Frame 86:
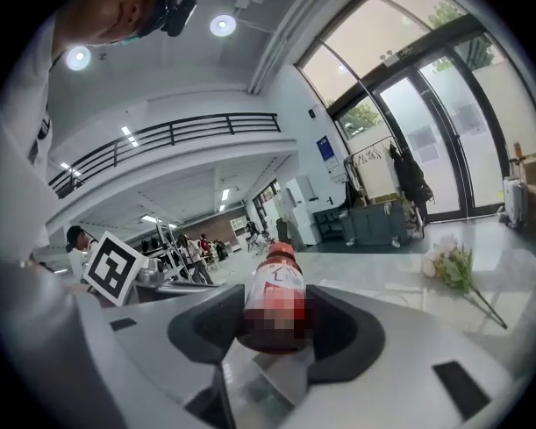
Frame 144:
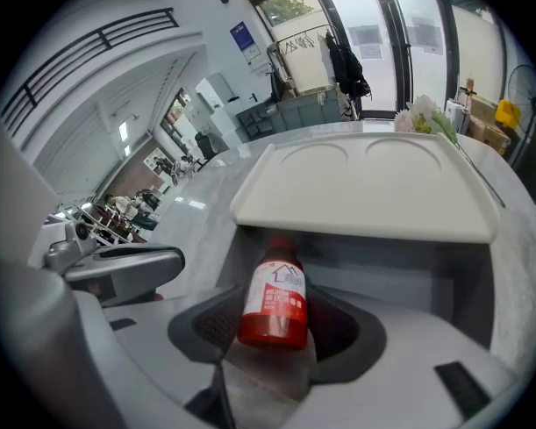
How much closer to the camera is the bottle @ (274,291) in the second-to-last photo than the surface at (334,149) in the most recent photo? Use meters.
0.06 m.
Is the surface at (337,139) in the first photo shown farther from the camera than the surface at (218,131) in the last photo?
No.
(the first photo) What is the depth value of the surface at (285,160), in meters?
Roughly 3.64 m.
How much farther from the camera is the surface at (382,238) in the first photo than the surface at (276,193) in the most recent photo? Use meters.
1.44 m.
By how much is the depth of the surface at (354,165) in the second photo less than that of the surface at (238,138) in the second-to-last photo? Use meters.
2.36 m.
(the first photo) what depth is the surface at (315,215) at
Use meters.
Roughly 2.85 m.
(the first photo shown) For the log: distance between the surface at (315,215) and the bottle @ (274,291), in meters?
Roughly 2.97 m.
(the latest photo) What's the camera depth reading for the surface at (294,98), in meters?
Roughly 1.46 m.
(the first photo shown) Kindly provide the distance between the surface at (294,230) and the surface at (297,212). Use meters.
Roughly 0.57 m.
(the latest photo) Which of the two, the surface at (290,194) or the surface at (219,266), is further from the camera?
The surface at (219,266).
